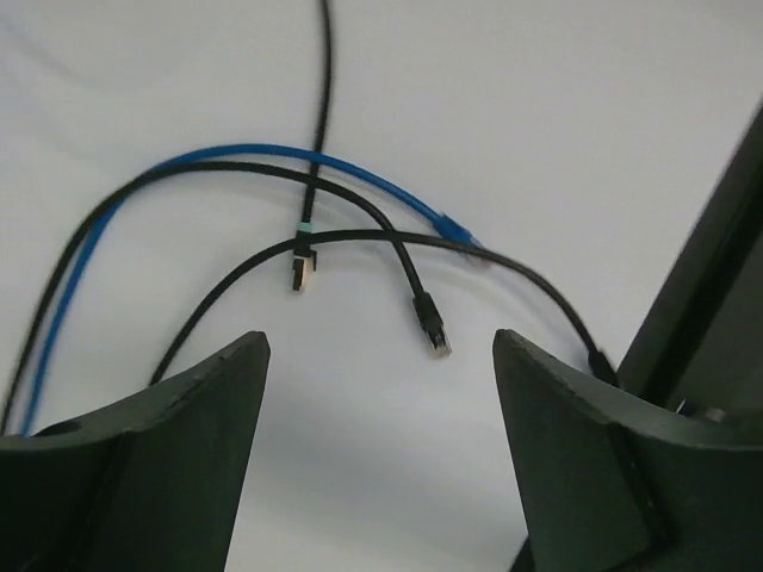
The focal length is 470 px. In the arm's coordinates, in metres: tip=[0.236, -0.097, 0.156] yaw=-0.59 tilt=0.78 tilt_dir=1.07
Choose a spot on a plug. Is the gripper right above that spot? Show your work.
Plug: pixel (427, 315)
Where the gripper would land: (403, 294)
Error right in the image ~ 0.014 m
Error up in the image ~ -0.012 m
Image right, in the arm's axes = (cos(yaw), sin(yaw)) = (cos(-0.59), sin(-0.59)) = (0.831, -0.556)
Image up, in the arm's axes = (-sin(yaw), cos(yaw)) = (0.556, 0.831)
Move = error right * image right + error up * image up = 0.014 * (0.831, -0.556) + (-0.012) * (0.556, 0.831) = (0.005, -0.018) m
New position = tip + move = (0.236, -0.097) + (0.005, -0.018) = (0.241, -0.115) m
Distance to move = sqrt(0.005**2 + (-0.018)**2) = 0.019 m
Lined up (within 0.02 m)? 0.019 < 0.02, so yes
